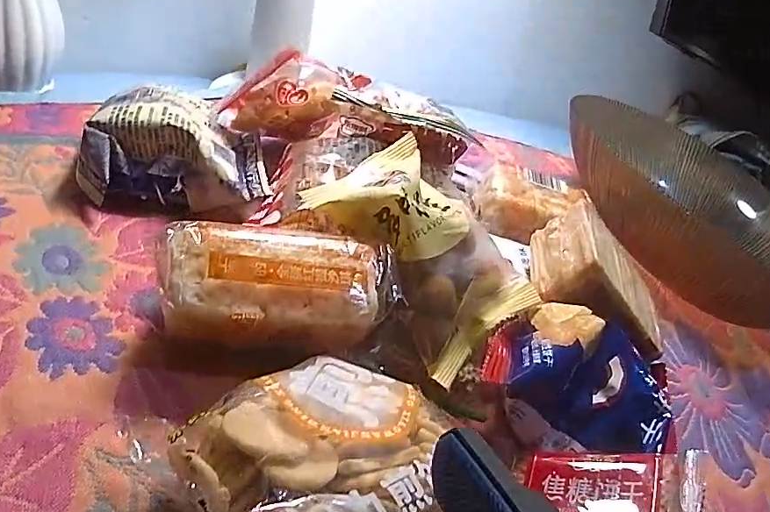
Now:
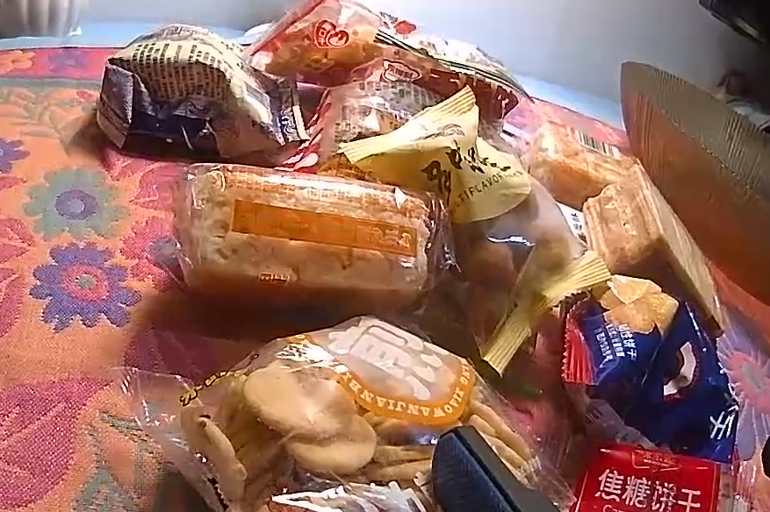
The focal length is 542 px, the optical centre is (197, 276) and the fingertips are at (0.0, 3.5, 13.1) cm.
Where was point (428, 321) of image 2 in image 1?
[379, 352]
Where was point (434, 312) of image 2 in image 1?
[384, 343]
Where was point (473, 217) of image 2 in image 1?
[419, 256]
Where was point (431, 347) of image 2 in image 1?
[379, 378]
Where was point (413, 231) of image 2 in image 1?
[364, 272]
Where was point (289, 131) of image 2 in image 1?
[254, 186]
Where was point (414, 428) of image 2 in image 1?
[368, 448]
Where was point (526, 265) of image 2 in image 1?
[466, 294]
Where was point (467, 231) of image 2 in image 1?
[414, 267]
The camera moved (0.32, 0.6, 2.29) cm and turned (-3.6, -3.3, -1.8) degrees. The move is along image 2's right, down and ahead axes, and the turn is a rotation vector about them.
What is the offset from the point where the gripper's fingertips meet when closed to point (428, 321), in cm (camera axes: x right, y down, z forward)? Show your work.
In image 1: (379, 352)
Lens distortion: too large to triangulate
Depth ≈ 15.9 cm
Right of the camera ≈ 7.3 cm
Down from the camera ≈ 1.4 cm
From the fingertips = (right, down, depth) - fingertips = (7.3, 1.4, 15.9) - (0.0, 3.5, 13.1) = (7.3, -2.1, 2.8) cm
Between the fingers? no
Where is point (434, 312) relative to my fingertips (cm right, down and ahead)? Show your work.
In image 1: (384, 343)
Lens distortion: too large to triangulate
Depth ≈ 15.8 cm
Right of the camera ≈ 7.4 cm
Down from the camera ≈ 1.1 cm
From the fingertips = (right, down, depth) - fingertips = (7.4, 1.1, 15.8) - (0.0, 3.5, 13.1) = (7.4, -2.4, 2.7) cm
Between the fingers? no
